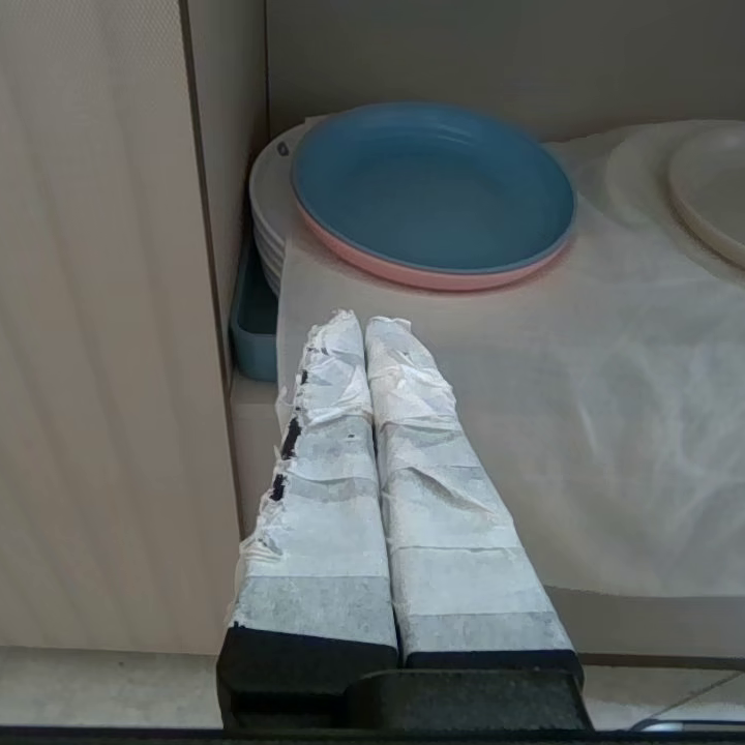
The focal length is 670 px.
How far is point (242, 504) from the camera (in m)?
0.479
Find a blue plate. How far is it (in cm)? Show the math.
Position in the image: (426, 182)
Opposite edges: (297, 153), (571, 222)
Span in the image = sqrt((571 - 297)**2 + (222 - 153)**2) = 283 px
Actual span ~ 18.8 cm
Depth = focal length * actual span / span in the image = 670 * 18.8 / 283 = 44.5 cm
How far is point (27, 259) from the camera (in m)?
0.321
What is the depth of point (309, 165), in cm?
45.9
